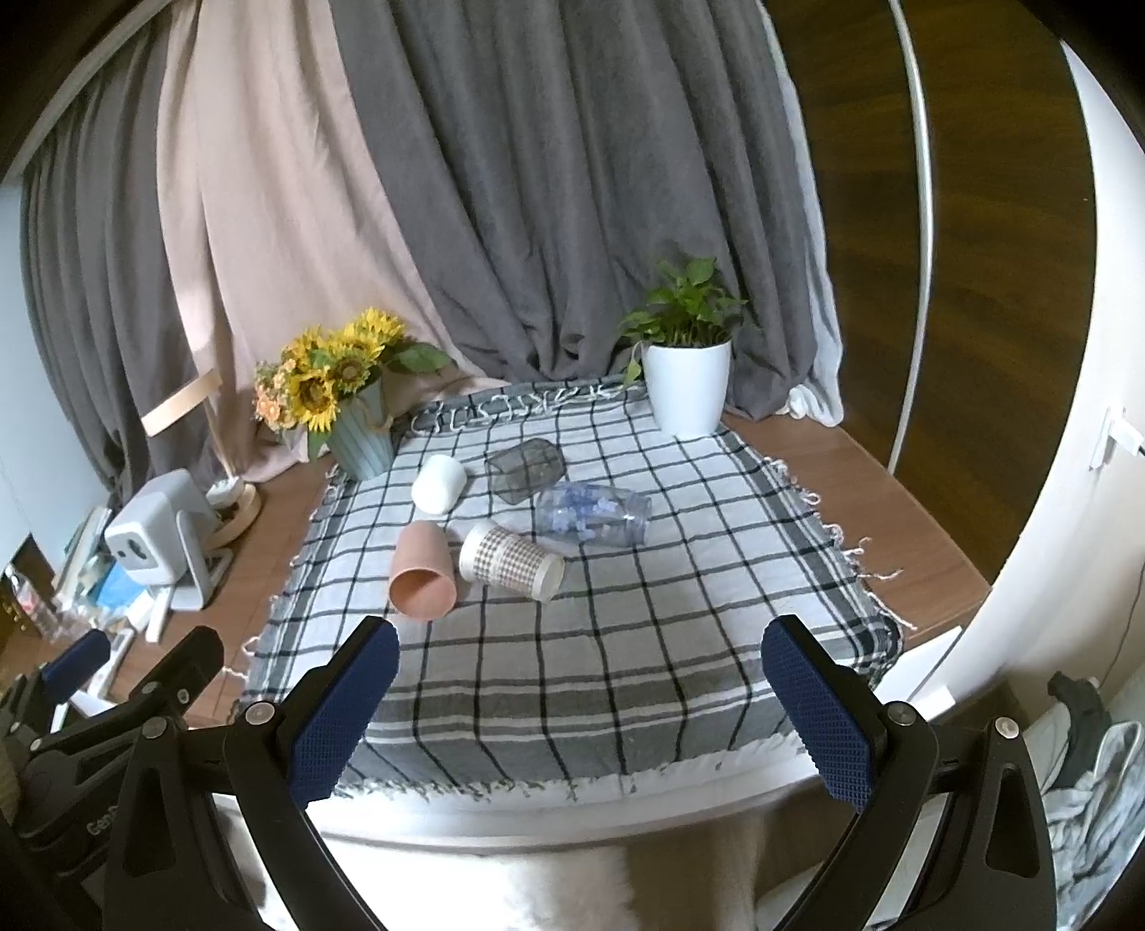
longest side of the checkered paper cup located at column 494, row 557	10.9 cm
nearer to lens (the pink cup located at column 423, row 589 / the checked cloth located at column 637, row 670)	The checked cloth
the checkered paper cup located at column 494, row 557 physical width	5.5 cm
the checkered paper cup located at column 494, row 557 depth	43.8 cm
